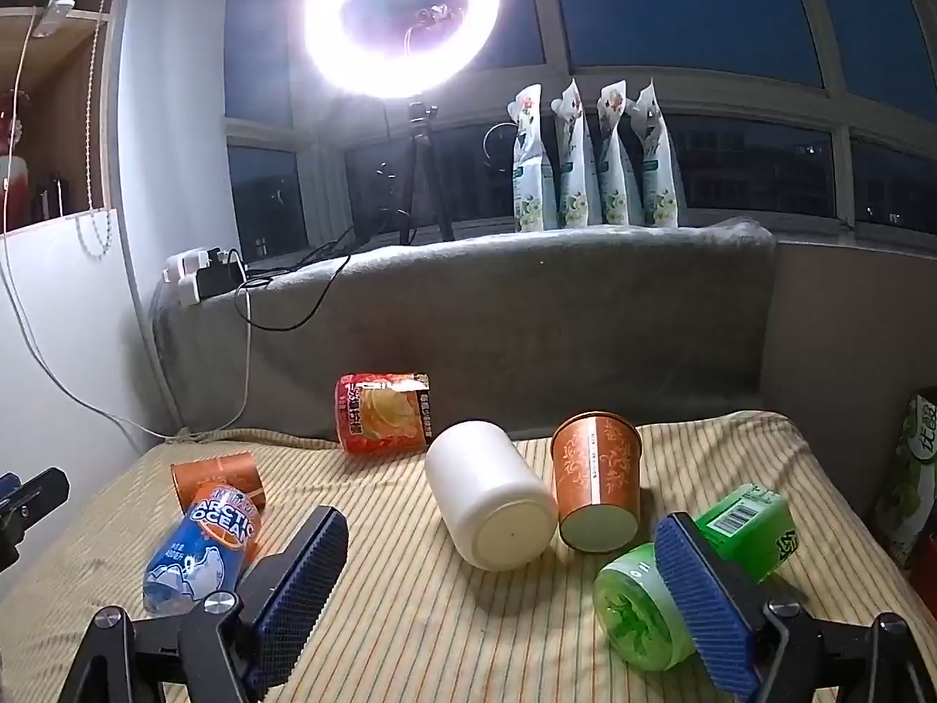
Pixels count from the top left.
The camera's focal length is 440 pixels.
(1) Suppose the orange cup seen at [238, 472] moved straight down the image without any sideways drift. Would it end up in the left half of the frame?
Options: yes | no
Solution: yes
(2) Suppose a gust pushed the copper patterned cup seen at [595, 449] leftward in the camera's view. Would that bring it nearer to the orange cup seen at [238, 472] side to side?
Options: yes | no
Solution: yes
